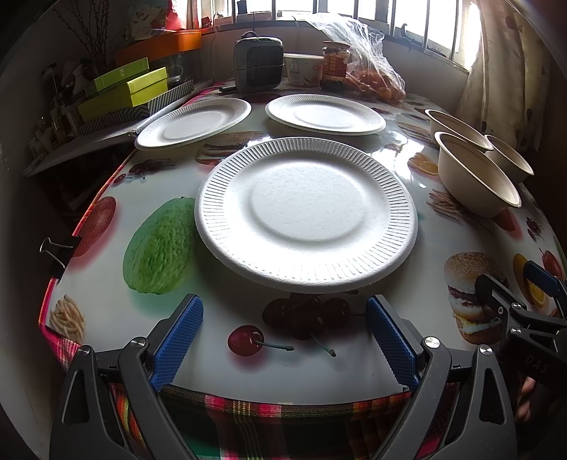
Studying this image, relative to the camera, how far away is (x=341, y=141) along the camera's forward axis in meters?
0.24

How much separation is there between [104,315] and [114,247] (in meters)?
0.06

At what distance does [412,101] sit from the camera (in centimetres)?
49.0

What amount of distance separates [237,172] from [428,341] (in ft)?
0.61

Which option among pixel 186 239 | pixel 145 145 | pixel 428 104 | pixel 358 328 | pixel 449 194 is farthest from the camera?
pixel 428 104

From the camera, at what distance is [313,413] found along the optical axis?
3.21 inches

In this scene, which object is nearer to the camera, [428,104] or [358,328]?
[358,328]

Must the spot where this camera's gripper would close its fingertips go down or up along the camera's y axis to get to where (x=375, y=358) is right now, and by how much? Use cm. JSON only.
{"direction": "down", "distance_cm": 3.1}

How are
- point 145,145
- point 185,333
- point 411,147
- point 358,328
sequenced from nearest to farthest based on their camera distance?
point 185,333
point 358,328
point 145,145
point 411,147

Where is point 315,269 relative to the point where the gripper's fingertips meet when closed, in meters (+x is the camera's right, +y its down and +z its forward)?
(0.020, -0.016, -0.005)

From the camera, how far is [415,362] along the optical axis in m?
0.06

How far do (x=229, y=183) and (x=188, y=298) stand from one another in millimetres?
108

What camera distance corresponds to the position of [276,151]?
8.25 inches

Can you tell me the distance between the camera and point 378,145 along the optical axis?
242 millimetres

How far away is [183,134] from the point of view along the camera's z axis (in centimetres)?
25.4

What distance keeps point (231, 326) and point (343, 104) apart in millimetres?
372

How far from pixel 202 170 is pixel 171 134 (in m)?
0.12

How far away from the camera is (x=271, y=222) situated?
156mm

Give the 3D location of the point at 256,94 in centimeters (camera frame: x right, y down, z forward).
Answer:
(-5.6, -30.8, 39.3)

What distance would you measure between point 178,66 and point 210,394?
78.3 centimetres

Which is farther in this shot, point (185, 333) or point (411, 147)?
point (411, 147)

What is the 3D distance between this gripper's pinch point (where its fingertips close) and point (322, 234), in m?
0.05

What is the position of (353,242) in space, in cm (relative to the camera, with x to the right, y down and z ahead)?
(4.9, 0.3, 14.5)

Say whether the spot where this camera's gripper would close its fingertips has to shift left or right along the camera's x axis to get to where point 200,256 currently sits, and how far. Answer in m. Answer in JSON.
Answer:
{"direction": "left", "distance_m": 0.055}

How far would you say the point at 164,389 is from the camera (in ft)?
0.28

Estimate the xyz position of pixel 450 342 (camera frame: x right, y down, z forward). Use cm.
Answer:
(10.7, 6.6, 9.5)

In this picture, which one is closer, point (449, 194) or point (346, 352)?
point (346, 352)
